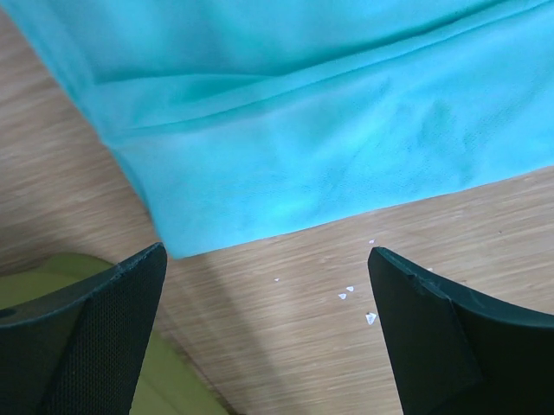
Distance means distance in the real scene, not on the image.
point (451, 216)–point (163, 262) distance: 8.0 inches
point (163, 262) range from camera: 5.7 inches
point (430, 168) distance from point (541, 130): 2.7 inches
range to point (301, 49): 7.1 inches
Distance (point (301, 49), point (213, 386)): 13.6 inches
